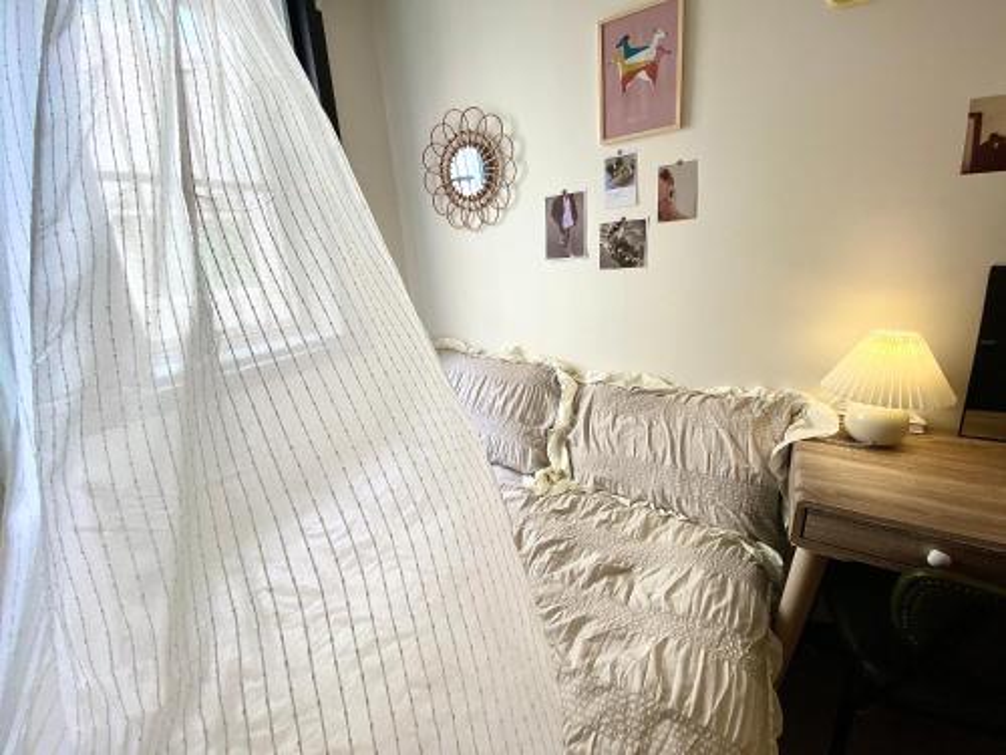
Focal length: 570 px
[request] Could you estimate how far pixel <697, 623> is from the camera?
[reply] 100 cm
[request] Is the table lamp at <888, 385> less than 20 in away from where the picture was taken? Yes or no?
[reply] no
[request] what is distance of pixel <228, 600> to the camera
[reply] 56 cm
